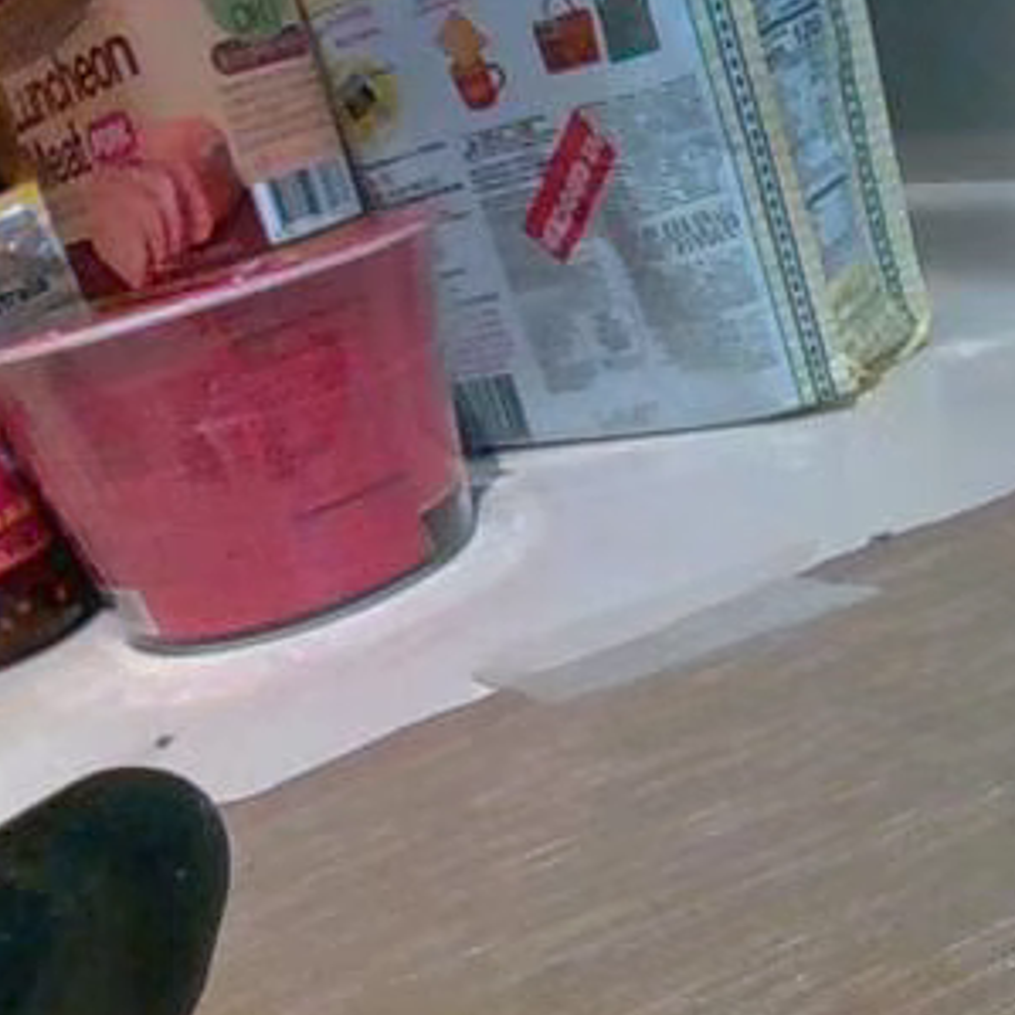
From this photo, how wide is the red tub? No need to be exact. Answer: 10 cm
